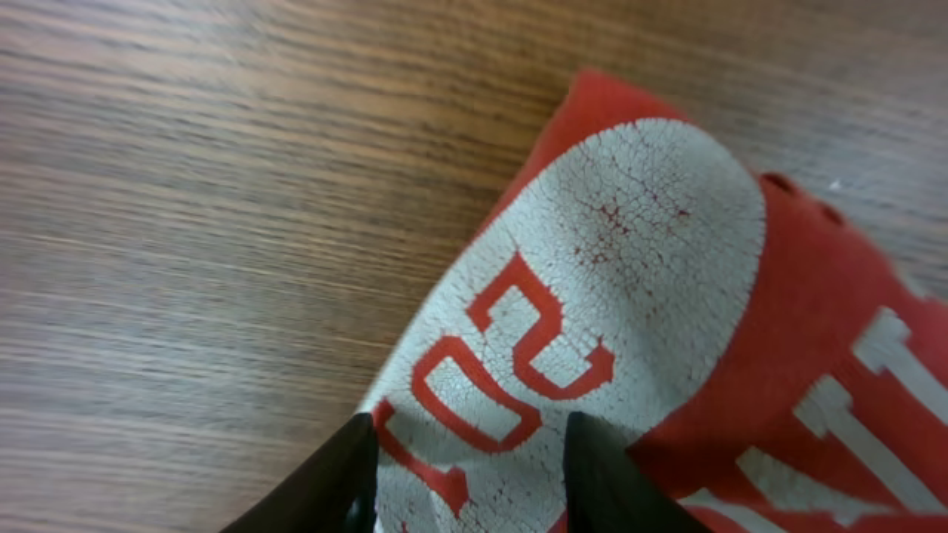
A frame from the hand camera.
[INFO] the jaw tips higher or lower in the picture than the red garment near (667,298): lower
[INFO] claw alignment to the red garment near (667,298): 0.034 metres right, then 0.031 metres up
